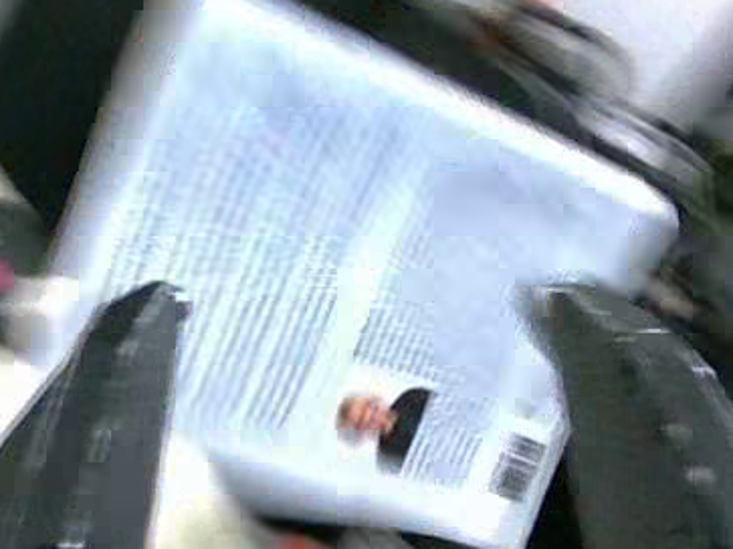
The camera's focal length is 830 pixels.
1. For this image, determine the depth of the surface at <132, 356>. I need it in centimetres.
Approximately 8.5 centimetres.
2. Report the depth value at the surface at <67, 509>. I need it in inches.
The camera is 2.7 inches from the surface at <67, 509>.
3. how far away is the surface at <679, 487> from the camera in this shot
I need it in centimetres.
Somewhere near 7.7 centimetres.
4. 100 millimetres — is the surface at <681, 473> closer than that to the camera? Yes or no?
Yes
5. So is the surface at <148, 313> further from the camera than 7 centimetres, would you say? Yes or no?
Yes
